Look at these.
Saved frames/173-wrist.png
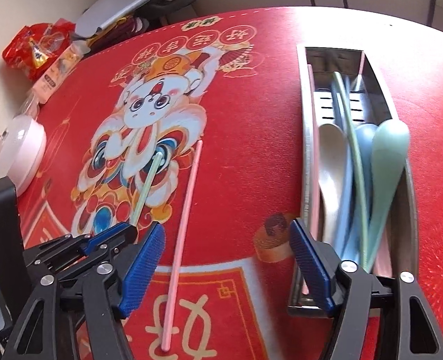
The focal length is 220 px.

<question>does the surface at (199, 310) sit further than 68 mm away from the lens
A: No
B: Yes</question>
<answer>B</answer>
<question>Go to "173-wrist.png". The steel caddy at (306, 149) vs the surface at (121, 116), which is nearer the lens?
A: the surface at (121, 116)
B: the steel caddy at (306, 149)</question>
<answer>B</answer>
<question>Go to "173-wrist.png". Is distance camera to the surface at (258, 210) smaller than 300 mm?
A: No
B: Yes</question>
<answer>B</answer>
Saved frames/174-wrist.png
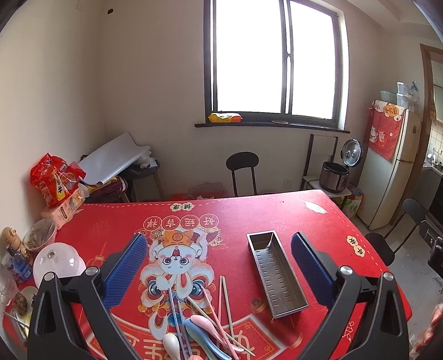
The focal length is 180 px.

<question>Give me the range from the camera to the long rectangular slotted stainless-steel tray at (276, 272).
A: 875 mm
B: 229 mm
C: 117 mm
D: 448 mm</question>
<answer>D</answer>
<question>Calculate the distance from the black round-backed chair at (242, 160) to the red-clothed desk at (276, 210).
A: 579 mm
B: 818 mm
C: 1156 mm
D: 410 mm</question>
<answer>A</answer>
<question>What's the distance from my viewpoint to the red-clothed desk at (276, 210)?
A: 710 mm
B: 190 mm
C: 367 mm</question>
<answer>A</answer>
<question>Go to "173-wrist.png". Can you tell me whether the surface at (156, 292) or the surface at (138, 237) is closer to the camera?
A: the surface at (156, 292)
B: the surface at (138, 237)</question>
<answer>A</answer>
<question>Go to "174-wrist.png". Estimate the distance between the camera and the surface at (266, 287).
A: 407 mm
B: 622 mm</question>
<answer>A</answer>
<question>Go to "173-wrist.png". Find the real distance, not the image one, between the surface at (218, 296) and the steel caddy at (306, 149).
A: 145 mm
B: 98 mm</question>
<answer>A</answer>
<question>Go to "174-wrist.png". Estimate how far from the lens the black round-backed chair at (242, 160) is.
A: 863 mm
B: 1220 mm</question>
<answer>B</answer>
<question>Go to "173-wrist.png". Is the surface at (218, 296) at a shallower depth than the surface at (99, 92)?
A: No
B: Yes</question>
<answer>B</answer>
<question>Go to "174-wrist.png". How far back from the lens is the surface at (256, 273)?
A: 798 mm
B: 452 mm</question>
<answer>B</answer>
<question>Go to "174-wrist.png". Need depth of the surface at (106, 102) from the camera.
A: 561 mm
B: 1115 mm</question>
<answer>B</answer>
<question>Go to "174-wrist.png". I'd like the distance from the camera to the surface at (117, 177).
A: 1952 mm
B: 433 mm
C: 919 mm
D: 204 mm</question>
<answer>C</answer>
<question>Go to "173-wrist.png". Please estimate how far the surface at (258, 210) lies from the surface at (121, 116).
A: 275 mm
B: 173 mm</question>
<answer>A</answer>
